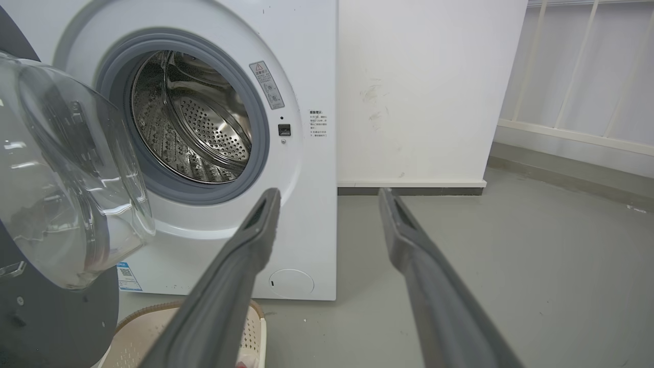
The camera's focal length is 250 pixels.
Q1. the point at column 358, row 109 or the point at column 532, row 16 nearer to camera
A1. point at column 358, row 109

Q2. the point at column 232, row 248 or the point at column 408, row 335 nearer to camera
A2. point at column 232, row 248

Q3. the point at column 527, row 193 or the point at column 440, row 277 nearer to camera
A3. point at column 440, row 277

